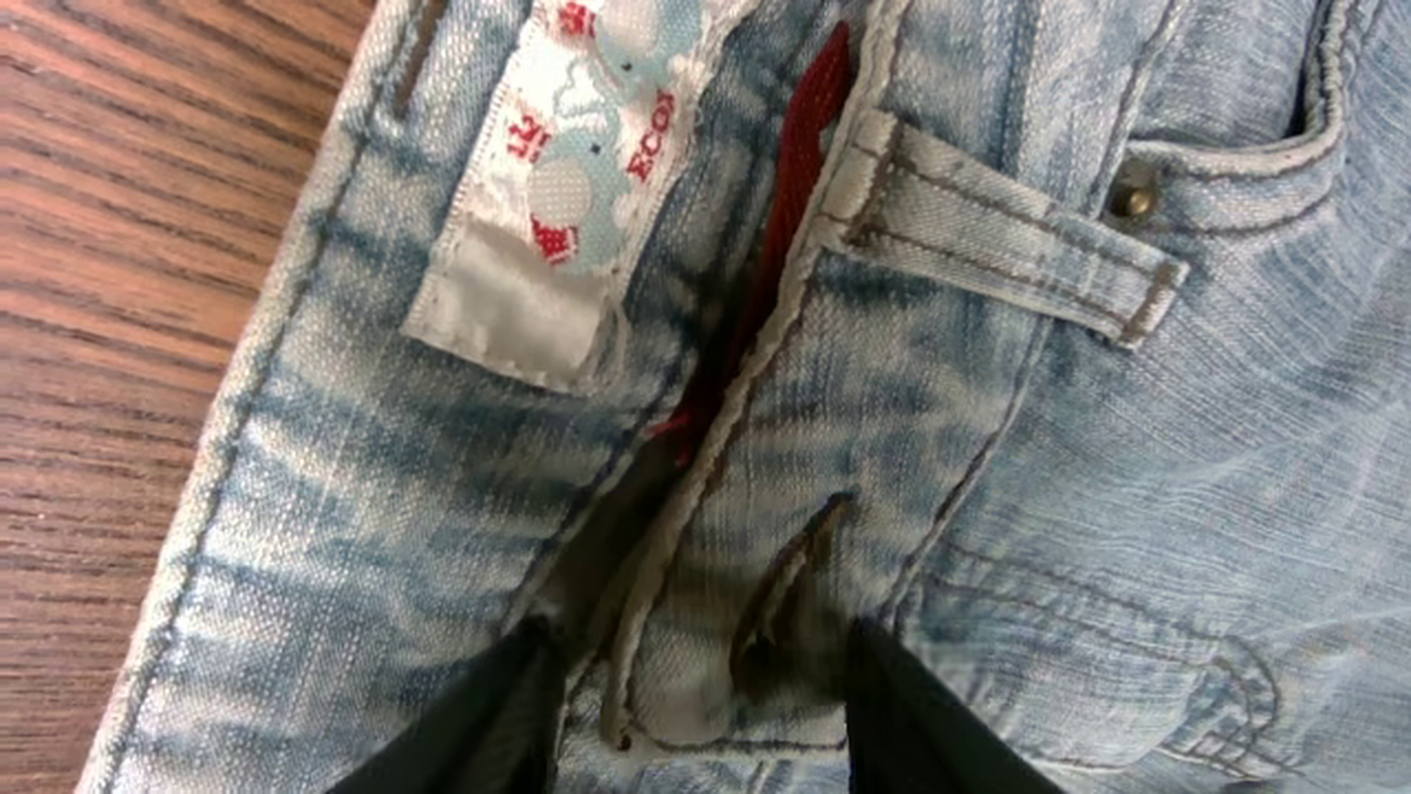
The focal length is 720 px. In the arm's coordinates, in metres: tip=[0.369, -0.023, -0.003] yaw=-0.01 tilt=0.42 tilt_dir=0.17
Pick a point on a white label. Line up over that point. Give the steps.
White label: pixel (585, 135)
Spot straight below the gripper: (700, 651)
Gap right in the image ~ -0.012 m
Gap up in the image ~ 0.064 m
Image right, in the arm's axes = (cos(yaw), sin(yaw)) = (cos(-0.01), sin(-0.01)) = (1.000, -0.010)
Image up, in the arm's axes = (-sin(yaw), cos(yaw)) = (0.010, 1.000)
Move = gap right * image right + gap up * image up = -0.012 * (1.000, -0.010) + 0.064 * (0.010, 1.000) = (-0.011, 0.064) m
Target = tip + move = (0.369, -0.023) + (-0.011, 0.064) = (0.358, 0.041) m
Length of the move = sqrt((-0.011)**2 + 0.064**2) = 0.065 m
Lined up before the move (within 0.02 m)? 0.065 >= 0.02, so no
